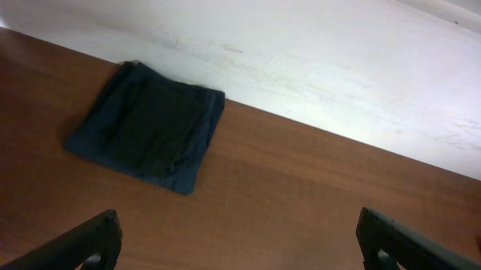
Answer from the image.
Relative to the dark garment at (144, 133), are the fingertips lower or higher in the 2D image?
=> lower
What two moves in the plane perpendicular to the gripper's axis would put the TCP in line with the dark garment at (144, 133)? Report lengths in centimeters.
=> left by 19.5 cm, down by 14.0 cm
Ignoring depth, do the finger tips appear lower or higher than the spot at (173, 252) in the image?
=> higher
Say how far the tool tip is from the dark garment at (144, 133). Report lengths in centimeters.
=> approx 44.0 cm
